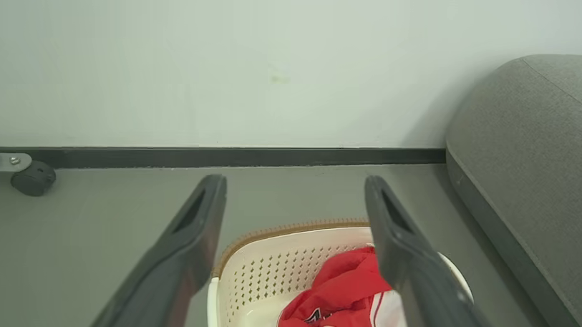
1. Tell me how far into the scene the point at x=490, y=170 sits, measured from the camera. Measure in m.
0.62 m
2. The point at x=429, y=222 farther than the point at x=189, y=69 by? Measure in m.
0.13 m
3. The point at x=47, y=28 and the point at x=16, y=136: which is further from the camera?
the point at x=16, y=136
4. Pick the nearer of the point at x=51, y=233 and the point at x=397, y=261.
the point at x=397, y=261
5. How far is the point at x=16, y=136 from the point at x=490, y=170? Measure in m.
0.85 m
